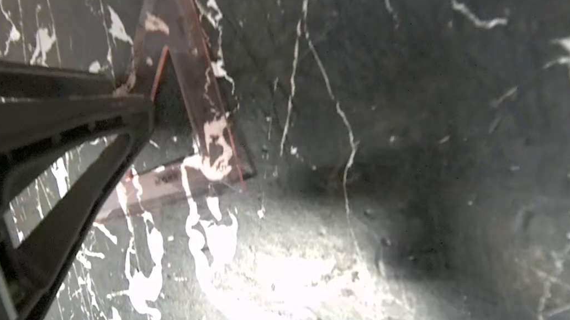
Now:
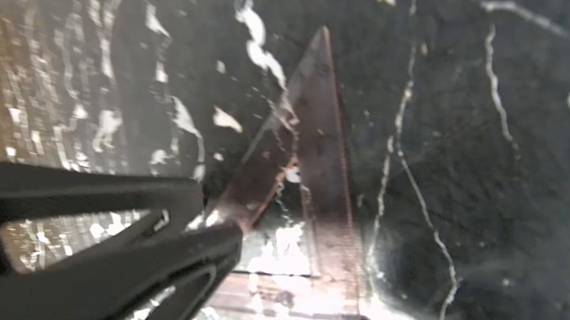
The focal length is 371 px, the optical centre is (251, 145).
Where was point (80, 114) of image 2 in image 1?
[14, 36]
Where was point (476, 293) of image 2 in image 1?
[370, 153]
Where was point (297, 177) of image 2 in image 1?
[221, 70]
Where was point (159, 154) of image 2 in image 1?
[95, 66]
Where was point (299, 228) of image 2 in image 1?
[224, 119]
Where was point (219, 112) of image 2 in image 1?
[150, 17]
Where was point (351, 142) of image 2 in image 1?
[266, 30]
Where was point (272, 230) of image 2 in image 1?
[200, 126]
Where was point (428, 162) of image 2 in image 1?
[329, 40]
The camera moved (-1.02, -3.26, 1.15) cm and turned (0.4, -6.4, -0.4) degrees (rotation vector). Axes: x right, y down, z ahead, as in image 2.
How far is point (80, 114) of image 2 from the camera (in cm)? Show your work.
Same point in image 1: (14, 36)
Lens distortion: small, but non-square pixels can throw off triangulation
Depth by eye ~ 16.7 cm
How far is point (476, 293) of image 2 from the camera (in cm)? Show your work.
Same point in image 1: (370, 153)
Lens distortion: small, but non-square pixels can throw off triangulation
Depth by eye ~ 9.6 cm
